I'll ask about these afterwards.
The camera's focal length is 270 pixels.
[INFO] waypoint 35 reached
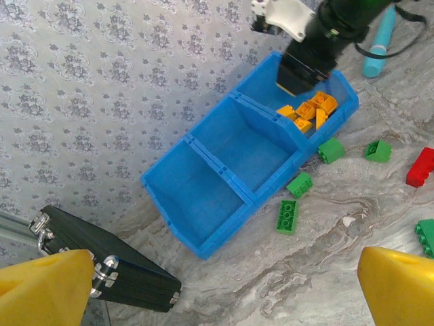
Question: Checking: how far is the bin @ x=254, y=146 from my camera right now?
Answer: Maybe 668 mm.

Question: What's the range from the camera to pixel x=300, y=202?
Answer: 539 mm from the camera.

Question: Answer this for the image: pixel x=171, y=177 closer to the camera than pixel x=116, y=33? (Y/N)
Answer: N

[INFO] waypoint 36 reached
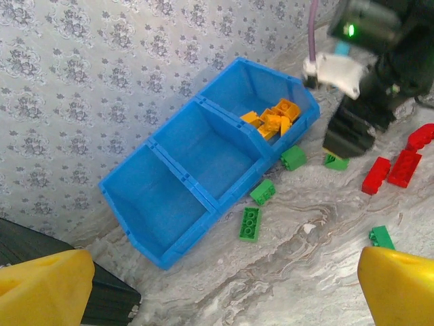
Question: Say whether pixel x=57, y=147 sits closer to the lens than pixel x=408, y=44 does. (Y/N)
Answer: N

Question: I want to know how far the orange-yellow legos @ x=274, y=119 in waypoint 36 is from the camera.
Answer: Depth: 606 mm.

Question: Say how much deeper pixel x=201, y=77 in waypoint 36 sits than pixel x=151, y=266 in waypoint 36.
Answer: 142 mm farther.

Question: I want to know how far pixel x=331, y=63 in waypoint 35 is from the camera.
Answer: I'd estimate 339 mm.

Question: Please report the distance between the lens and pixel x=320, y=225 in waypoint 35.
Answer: Close to 497 mm.

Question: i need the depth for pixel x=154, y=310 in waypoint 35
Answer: Pixel x=154, y=310 in waypoint 35 sits about 504 mm away.

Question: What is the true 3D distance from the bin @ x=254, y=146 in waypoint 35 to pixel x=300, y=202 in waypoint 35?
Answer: It's about 193 mm.

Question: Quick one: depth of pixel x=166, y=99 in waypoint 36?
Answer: About 685 mm from the camera.

